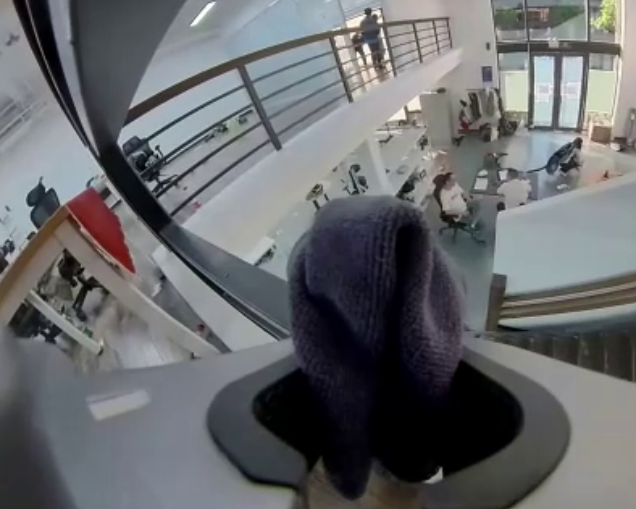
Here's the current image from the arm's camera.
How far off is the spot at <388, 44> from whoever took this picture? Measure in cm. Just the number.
214.3
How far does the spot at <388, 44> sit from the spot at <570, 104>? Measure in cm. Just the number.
426.9
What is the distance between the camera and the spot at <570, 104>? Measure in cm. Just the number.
255.6
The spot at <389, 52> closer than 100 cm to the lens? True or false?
false
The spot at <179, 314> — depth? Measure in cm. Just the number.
102.0
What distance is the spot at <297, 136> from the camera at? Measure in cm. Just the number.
181.2
